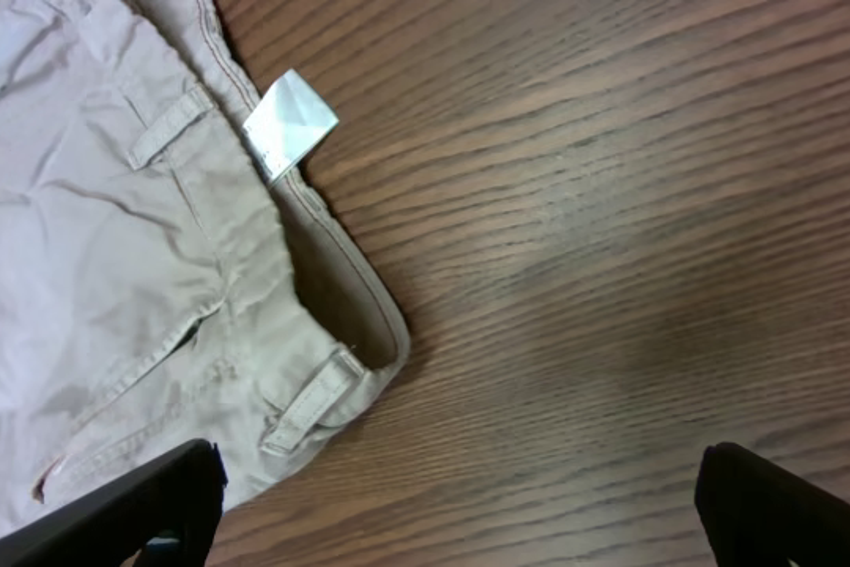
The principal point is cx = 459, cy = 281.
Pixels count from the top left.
Output the position of the white tag minus the position of the fingertips, along camera axes x right, y down, z forward, in centimeters.
=> -8.1, -11.2, 15.0
